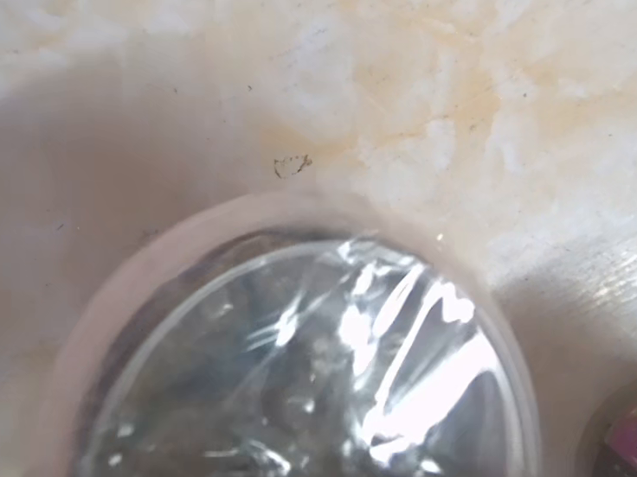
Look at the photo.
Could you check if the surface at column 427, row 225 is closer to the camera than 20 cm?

Yes

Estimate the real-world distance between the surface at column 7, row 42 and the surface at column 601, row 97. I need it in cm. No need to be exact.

Approximately 15 cm

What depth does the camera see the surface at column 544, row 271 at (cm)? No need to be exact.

Approximately 15 cm

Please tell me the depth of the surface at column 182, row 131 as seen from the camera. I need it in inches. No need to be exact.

Approximately 5 in

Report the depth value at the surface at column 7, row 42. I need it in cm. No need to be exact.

Approximately 13 cm

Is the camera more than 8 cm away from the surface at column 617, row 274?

Yes

